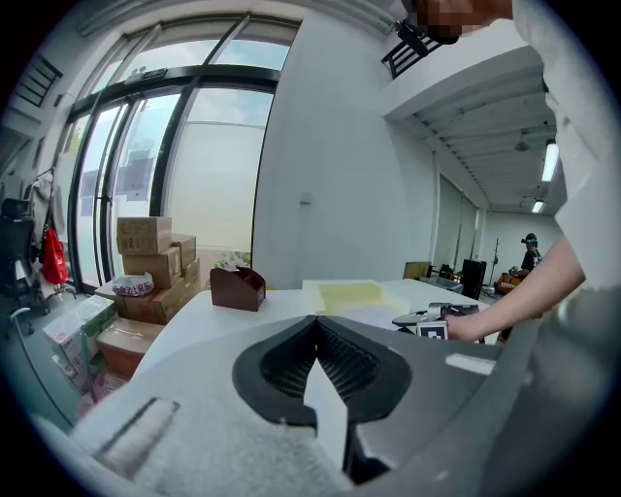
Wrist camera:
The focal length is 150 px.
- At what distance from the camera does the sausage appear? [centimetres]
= not in this picture
- Which of the two, the surface at x=353, y=229 or the dark brown box-shaped holder, is further from the camera?
= surface at x=353, y=229
- How far does the camera sit from the surface at x=286, y=261? [centimetres]
= 112.4
